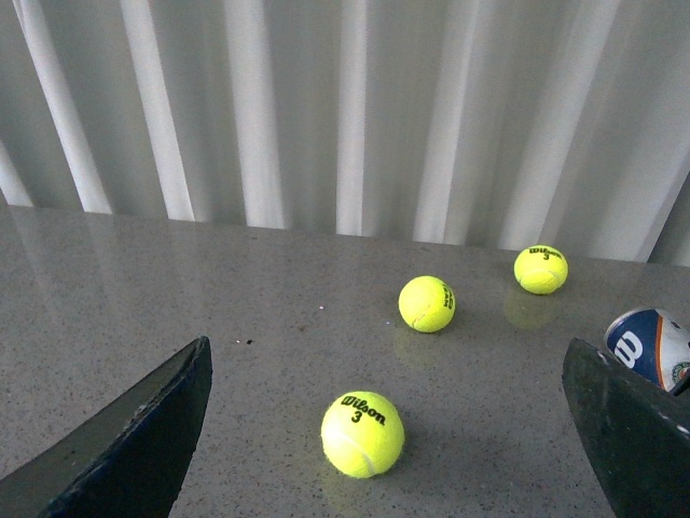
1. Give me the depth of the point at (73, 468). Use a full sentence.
The camera is separated from the point at (73, 468) by 6.1 cm.
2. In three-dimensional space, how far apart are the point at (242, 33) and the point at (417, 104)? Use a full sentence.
The real-world distance between the point at (242, 33) and the point at (417, 104) is approximately 25.9 cm.
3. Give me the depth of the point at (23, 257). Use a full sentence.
Seen from the camera, the point at (23, 257) lies at a depth of 62.2 cm.
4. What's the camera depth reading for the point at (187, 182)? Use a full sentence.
From the viewpoint of this photo, the point at (187, 182) is 70.0 cm away.
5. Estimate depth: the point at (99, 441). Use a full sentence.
The point at (99, 441) sits 6.6 cm from the camera.
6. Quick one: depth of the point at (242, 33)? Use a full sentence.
As far as I can tell, the point at (242, 33) is 57.7 cm from the camera.
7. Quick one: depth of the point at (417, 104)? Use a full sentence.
The image puts the point at (417, 104) at a depth of 61.3 cm.
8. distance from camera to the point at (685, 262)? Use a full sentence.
The camera is separated from the point at (685, 262) by 70.1 cm.
